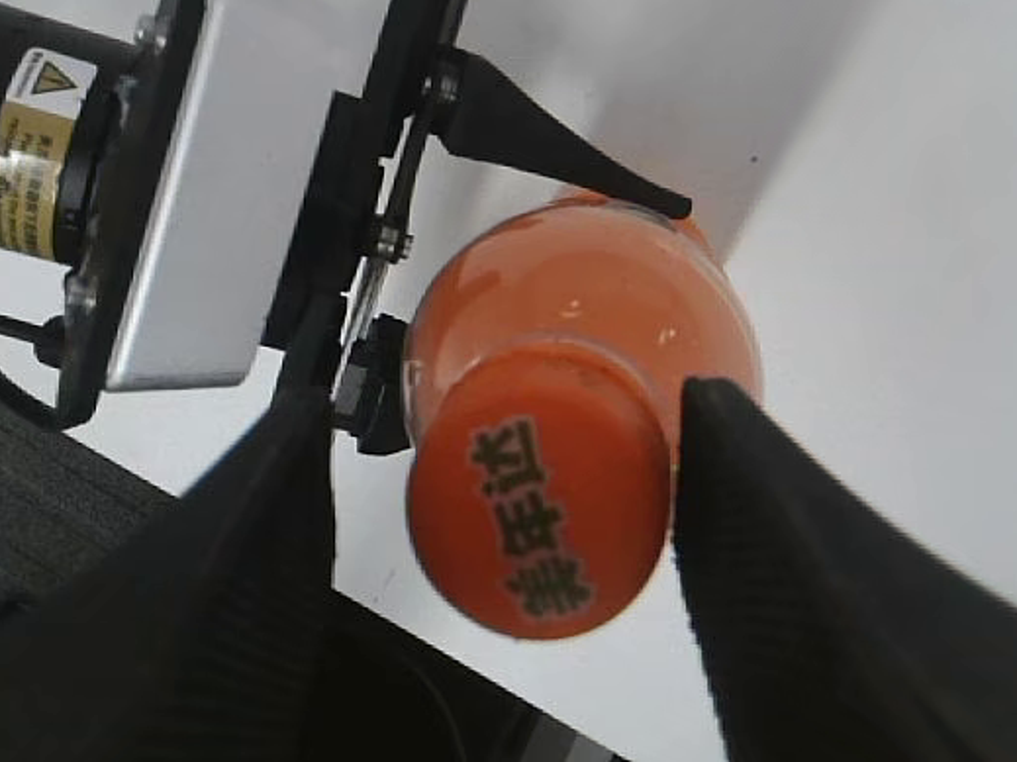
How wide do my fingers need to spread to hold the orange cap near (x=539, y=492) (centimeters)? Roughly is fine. 3 cm
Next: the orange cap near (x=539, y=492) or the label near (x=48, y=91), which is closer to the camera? the orange cap
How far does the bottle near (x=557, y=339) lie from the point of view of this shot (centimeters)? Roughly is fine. 12 cm
